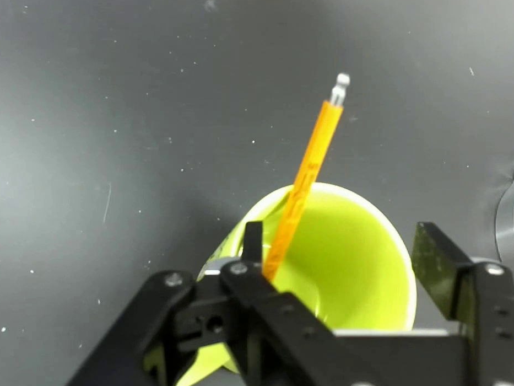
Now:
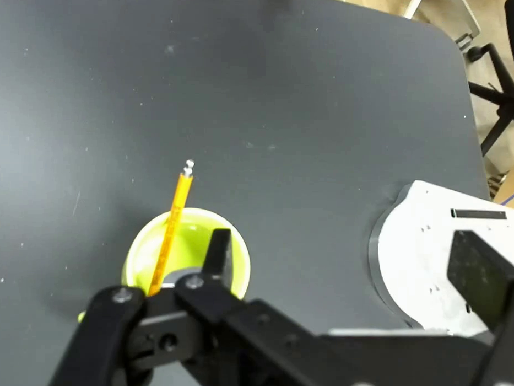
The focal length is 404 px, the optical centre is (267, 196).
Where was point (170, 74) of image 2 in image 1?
[214, 34]
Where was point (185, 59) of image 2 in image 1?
[231, 16]
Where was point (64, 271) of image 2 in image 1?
[97, 306]
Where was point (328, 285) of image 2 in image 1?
hidden
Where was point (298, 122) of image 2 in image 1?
[379, 87]
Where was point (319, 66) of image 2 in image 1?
[391, 22]
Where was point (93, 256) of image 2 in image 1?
[137, 279]
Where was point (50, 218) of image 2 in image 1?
[72, 228]
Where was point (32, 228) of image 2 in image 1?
[47, 245]
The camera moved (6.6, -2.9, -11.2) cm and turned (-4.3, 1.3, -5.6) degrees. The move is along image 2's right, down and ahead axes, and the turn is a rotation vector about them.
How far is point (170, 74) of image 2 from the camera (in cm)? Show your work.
In image 1: (214, 34)
Lens distortion: small
With the camera's turn undone = (214, 34) rotated by (4.3, -1.3, 5.6) degrees = (221, -8)
Shift in y = -8 - 74 = -82 px
Pixels from centre = -8 - 196 = -204 px
Depth = (focal length * move down - pixels from centre * move ahead) / shift = (404 * (-2.9) - (-204) * (-11.2)) / (-82) = (-1171.6 - 2284.8) / (-82) = -3456.4 / (-82) = 42.2 cm
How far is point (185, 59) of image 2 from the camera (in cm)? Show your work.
In image 1: (231, 16)
Lens distortion: small
With the camera's turn undone = (231, 16) rotated by (4.3, -1.3, 5.6) degrees = (240, -25)
Shift in y = -25 - 59 = -84 px
Pixels from centre = -25 - 196 = -221 px
Depth = (focal length * move down - pixels from centre * move ahead) / shift = (404 * (-2.9) - (-221) * (-11.2)) / (-84) = (-1171.6 - 2475.2) / (-84) = -3646.8 / (-84) = 43.4 cm
